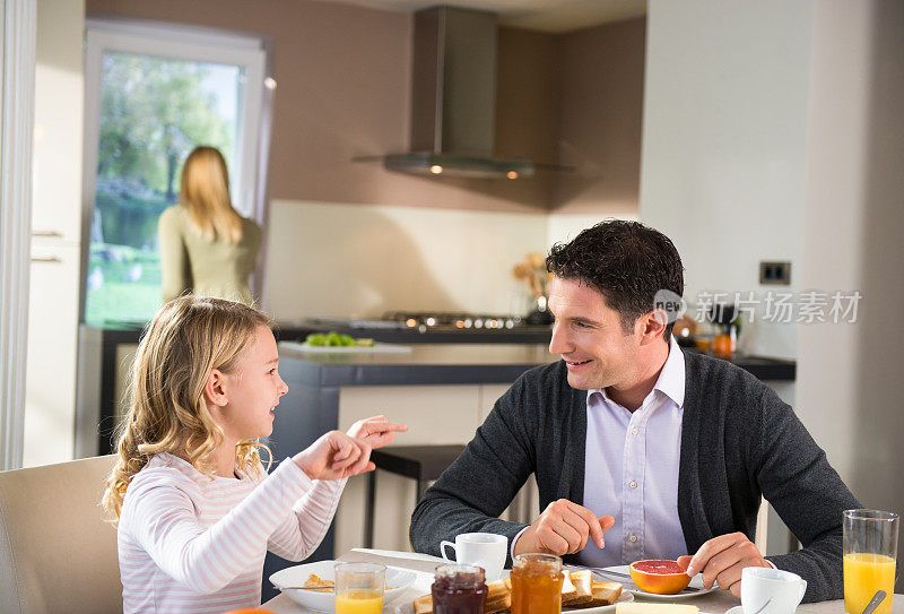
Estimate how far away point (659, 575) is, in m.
1.450
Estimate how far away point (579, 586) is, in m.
1.377
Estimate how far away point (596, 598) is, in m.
1.387
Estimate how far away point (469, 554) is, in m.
1.446
